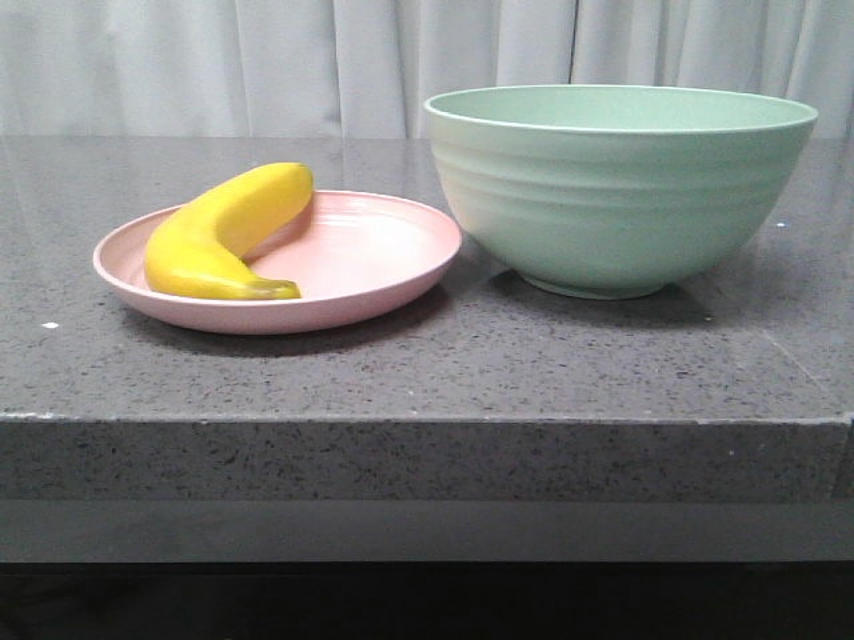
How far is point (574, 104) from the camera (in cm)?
44.5
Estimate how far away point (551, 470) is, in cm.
25.9
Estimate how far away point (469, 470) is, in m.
0.259
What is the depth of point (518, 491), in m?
0.263
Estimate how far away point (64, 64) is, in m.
0.805
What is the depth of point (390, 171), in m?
0.850
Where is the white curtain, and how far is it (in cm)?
(68, 67), 80.5 cm
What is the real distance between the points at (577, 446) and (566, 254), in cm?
9.5
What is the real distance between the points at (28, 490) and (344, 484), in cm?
12.8
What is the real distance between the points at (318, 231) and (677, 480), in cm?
28.7
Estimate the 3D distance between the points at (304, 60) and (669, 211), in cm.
63.6
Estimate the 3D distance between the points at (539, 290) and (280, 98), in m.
0.577
